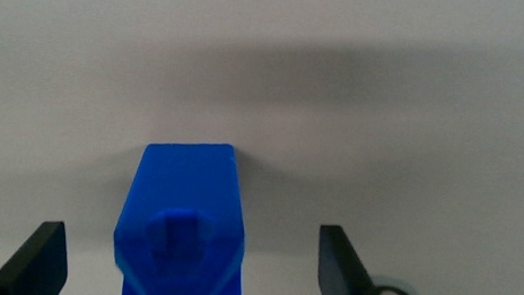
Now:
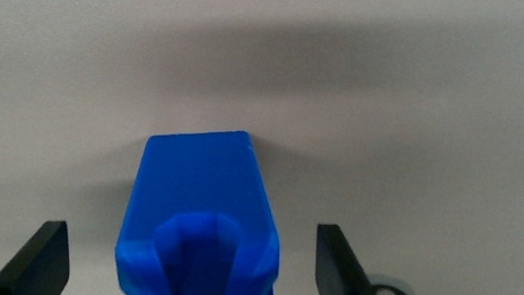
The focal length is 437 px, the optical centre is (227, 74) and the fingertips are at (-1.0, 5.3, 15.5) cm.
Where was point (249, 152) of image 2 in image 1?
[231, 162]
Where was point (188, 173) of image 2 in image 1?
[177, 177]
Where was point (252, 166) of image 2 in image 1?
[232, 174]
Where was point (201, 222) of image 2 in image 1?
[184, 218]
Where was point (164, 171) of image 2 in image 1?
[157, 174]
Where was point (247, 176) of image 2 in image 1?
[227, 183]
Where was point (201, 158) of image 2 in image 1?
[190, 165]
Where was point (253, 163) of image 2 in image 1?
[234, 172]
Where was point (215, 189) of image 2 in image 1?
[198, 191]
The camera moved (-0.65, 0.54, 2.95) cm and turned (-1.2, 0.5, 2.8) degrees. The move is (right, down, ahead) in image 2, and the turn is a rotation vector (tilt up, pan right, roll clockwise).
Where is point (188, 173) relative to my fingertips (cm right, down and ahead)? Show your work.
In image 1: (177, 177)
Lens distortion: small, but there's too little parallax to triangulate reliably
Depth by eye ≈ 15.5 cm
Right of the camera = (x - centre x) * depth / focal length = (188 - 227) * 15.5 / 437 = -1.4 cm
Down from the camera = (y - centre y) * depth / focal length = (173 - 74) * 15.5 / 437 = 3.5 cm
Offset = (right, down, depth) - fingertips = (-1.4, 3.5, 15.5) - (-1.0, 5.3, 15.5) = (-0.4, -1.8, 0.0) cm
Would the fingertips close on that exact spot? maybe
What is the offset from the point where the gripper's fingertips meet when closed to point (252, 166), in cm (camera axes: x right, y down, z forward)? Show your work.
In image 1: (232, 174)
Lens distortion: small
Corrected for the turn = (232, 174) rotated by (1.2, -0.5, -2.8) degrees = (233, 164)
Parallax in x = 233 - 252 = -19 px
Pixels from centre = 233 - 227 = 6 px
Depth = (focal length * move right - pixels from centre * move ahead) / parallax = (437 * (-0.65) - 6 * 2.95) / (-19) = (-284.05 - 17.7) / (-19) = -301.75 / (-19) = 15.9 cm
Right of the camera = (x - centre x) * depth / focal length = (252 - 227) * 15.9 / 437 = 0.9 cm
Down from the camera = (y - centre y) * depth / focal length = (166 - 74) * 15.9 / 437 = 3.3 cm
Offset = (right, down, depth) - fingertips = (0.9, 3.3, 15.9) - (-1.0, 5.3, 15.5) = (1.9, -2.0, 0.4) cm
Would the fingertips close on that exact spot? no
